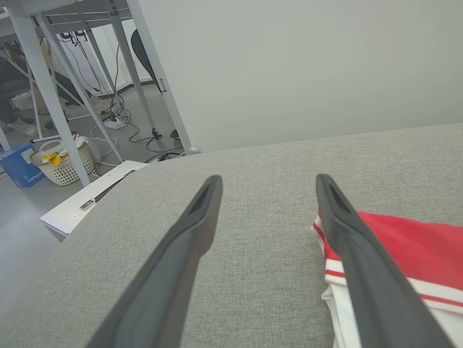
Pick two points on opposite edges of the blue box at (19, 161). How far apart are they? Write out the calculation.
Real size ≈ 19.5 cm
Edge pixels: (12, 148), (32, 185)
Size in pixels = √((32 - 12)² + (185 - 148)²) = 42 px
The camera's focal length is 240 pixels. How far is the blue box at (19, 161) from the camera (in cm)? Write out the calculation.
Depth = focal length × real size / size in pixels = 240 × 19.5 / 42 = 111.4 cm
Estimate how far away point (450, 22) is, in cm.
44.0
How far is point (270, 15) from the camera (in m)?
0.47
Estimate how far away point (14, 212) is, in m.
0.96
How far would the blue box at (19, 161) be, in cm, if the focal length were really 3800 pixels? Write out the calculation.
Depth = focal length × real size / size in pixels = 3800 × 19.5 / 42 = 1764.3 cm
